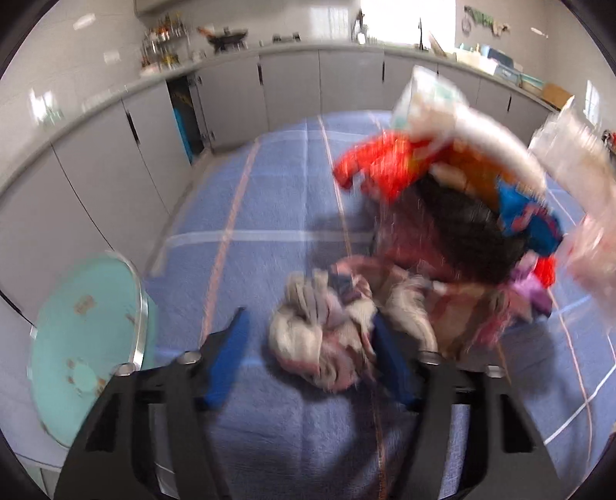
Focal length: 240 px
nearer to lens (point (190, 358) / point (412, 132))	Point (190, 358).
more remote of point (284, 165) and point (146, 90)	Point (146, 90).
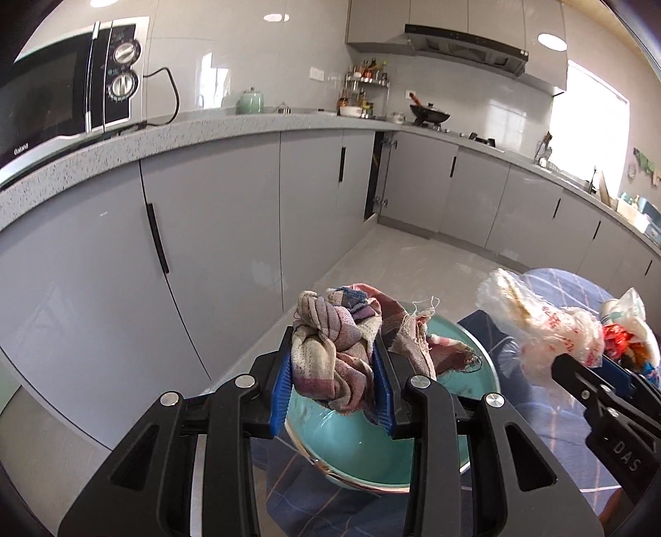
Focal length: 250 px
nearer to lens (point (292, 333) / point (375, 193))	Point (292, 333).
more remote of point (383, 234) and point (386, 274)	Point (383, 234).
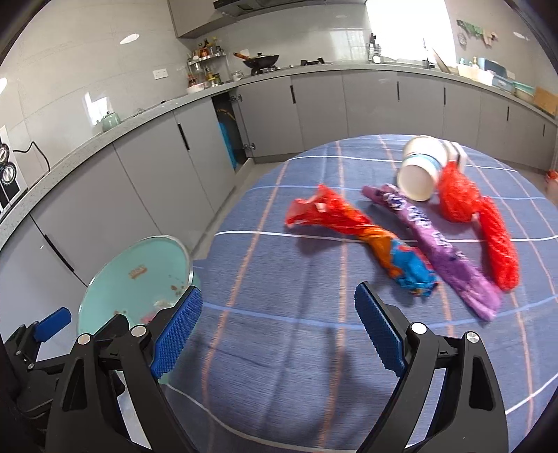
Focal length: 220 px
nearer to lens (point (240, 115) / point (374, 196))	Point (374, 196).
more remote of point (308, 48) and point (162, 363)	Point (308, 48).
